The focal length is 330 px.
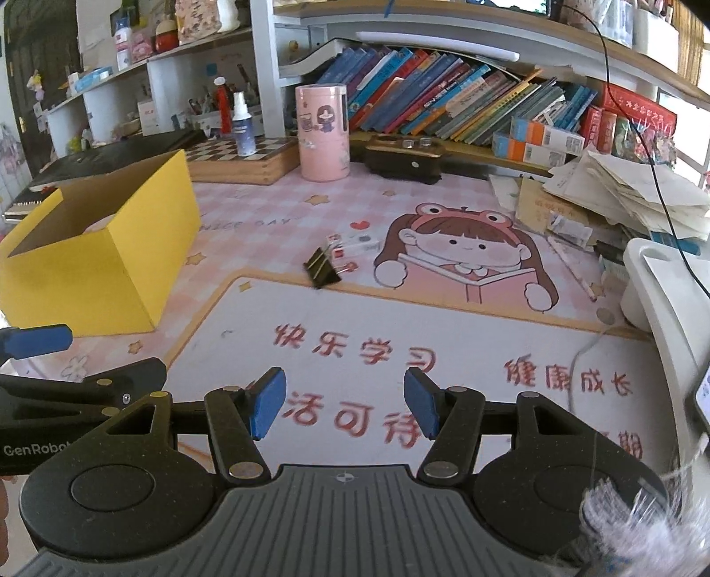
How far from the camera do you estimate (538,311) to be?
28.8cm

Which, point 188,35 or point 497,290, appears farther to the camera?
point 188,35

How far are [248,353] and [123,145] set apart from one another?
0.904 meters

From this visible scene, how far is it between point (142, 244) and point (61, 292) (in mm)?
101

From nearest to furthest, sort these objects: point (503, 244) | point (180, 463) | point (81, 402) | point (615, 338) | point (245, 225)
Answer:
point (180, 463) < point (81, 402) < point (615, 338) < point (503, 244) < point (245, 225)

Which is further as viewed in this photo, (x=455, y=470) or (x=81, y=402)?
(x=81, y=402)

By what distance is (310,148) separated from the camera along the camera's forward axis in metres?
0.496

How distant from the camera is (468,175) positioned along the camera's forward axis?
0.561 metres

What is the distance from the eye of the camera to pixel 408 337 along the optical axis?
275 millimetres

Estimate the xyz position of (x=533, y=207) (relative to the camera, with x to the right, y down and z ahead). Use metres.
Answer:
(0.292, -0.134, 0.436)

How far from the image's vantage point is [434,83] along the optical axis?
531 mm

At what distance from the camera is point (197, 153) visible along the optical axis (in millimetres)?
594

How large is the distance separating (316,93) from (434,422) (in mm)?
489

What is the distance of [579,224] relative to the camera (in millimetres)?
401

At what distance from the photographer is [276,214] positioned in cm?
45.1

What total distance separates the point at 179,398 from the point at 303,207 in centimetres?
31.7

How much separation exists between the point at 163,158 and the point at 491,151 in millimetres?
566

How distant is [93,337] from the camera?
0.280 m

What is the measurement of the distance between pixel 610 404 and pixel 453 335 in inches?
6.36

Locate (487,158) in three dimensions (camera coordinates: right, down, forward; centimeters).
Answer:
(26.7, -25.0, 53.1)

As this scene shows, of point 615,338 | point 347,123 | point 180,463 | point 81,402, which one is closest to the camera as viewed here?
point 180,463

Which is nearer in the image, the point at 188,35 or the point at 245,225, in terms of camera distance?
the point at 245,225

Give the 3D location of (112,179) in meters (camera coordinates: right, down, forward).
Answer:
(-0.323, -0.163, 0.364)
